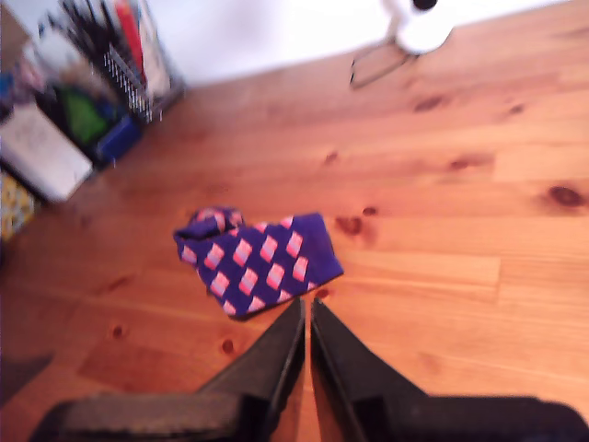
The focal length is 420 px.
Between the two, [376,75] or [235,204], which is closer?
[235,204]

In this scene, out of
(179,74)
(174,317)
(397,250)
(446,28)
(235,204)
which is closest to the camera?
(397,250)

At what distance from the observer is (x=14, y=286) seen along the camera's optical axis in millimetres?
658

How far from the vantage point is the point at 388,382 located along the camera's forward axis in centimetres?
8.2

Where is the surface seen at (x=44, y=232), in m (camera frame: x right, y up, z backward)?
(-0.458, -0.021, -0.756)

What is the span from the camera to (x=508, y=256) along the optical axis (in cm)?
34.5

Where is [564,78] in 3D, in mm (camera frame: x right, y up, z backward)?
(295, 159, -468)

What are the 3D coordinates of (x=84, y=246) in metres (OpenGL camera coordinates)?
(-0.337, -0.040, -0.658)

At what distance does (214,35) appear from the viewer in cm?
87.2

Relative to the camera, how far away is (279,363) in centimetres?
9.0

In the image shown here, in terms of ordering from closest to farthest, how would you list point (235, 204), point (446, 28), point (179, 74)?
point (235, 204)
point (446, 28)
point (179, 74)

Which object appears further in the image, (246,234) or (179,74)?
(179,74)

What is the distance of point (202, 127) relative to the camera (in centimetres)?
80.4

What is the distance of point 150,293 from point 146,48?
63.7 cm

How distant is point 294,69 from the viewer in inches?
32.34

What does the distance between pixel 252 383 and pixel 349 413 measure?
0.020 metres

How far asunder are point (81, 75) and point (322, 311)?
0.922 metres

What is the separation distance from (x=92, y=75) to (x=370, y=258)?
75.9 centimetres

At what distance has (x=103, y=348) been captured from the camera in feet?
1.544

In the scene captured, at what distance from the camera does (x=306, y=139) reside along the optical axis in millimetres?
612

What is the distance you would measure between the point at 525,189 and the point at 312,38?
0.546 metres

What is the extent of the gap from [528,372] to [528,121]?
0.918ft

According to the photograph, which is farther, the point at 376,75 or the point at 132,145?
the point at 132,145
